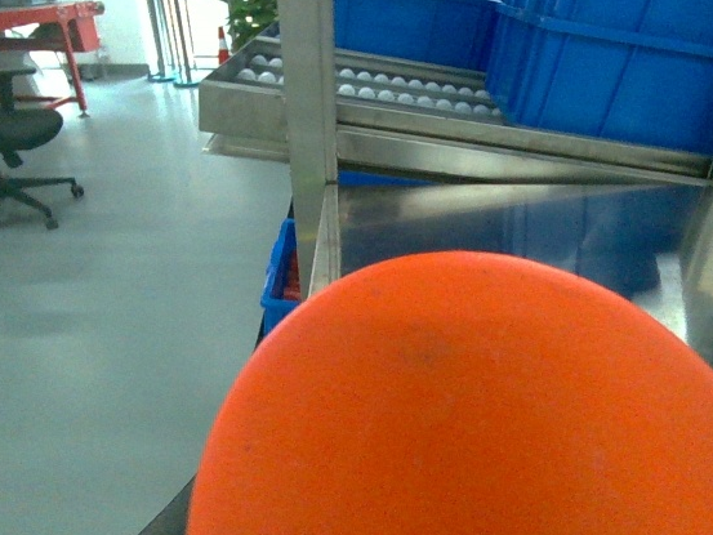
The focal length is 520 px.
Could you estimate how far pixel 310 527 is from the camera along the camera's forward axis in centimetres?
6.1

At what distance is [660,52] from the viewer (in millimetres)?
738

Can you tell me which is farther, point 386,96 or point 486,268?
point 386,96

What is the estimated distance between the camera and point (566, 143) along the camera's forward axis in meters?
0.766

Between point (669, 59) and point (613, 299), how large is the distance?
2.791 feet

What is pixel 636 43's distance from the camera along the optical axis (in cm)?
72.6

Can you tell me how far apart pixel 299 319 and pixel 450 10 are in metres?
1.239

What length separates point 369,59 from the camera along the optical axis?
1134mm

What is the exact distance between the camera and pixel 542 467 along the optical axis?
6.0 cm

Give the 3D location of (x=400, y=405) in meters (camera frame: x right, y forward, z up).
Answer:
(0.005, 0.065, -0.017)

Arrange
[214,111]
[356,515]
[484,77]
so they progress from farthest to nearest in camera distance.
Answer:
[484,77] → [214,111] → [356,515]

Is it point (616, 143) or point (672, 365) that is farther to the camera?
point (616, 143)

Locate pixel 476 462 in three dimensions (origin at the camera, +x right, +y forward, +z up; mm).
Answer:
(14, 61, -23)

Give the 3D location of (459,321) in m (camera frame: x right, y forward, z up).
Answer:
(0.014, 0.071, -0.007)

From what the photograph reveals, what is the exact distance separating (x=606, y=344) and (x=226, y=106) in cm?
73.4

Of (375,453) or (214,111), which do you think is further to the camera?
(214,111)

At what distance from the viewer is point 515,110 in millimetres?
833

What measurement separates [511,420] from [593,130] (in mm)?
856

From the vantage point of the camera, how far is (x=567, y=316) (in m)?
0.071

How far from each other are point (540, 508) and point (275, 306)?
0.942 m

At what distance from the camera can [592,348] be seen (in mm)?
68

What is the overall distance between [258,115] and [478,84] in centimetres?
61.1

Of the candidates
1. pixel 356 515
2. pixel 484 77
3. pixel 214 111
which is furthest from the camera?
pixel 484 77
